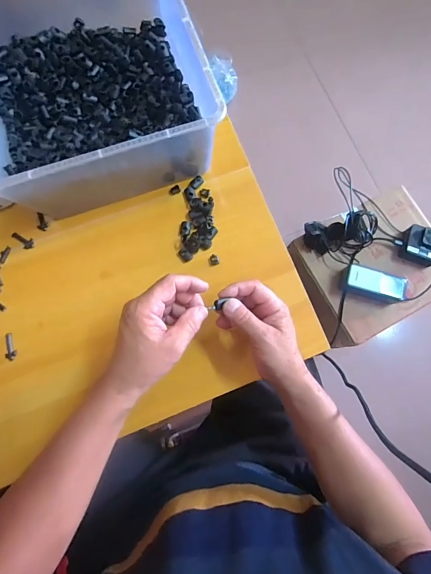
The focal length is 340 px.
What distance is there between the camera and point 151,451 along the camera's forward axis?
0.564 metres

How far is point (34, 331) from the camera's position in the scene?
487mm

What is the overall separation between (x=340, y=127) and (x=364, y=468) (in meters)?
1.004

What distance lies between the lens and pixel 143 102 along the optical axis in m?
0.523

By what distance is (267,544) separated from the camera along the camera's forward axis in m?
0.319

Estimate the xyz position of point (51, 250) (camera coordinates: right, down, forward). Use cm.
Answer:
(-23.3, -5.6, 51.0)

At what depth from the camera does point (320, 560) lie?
0.289 m

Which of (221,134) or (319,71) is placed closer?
(221,134)

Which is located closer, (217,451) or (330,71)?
(217,451)

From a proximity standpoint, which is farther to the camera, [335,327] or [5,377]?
[335,327]

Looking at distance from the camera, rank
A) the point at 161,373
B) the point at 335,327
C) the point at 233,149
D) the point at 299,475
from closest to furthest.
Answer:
1. the point at 161,373
2. the point at 299,475
3. the point at 233,149
4. the point at 335,327

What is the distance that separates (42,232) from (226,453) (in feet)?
1.387

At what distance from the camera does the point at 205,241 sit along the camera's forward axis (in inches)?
19.23

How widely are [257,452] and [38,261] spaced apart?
421 millimetres

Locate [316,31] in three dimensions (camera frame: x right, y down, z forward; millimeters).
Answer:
(337, -853, 1050)

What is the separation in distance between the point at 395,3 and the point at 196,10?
4.024 feet

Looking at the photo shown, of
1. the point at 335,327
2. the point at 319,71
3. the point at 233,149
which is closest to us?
the point at 233,149

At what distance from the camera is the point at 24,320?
1.610ft

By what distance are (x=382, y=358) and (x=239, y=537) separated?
44.85 inches

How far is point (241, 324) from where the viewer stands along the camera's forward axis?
0.384 meters

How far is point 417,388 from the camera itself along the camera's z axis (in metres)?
1.168

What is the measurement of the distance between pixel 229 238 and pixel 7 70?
39.1cm

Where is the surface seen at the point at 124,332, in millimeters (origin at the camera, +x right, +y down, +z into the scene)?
(-88, 43, 349)
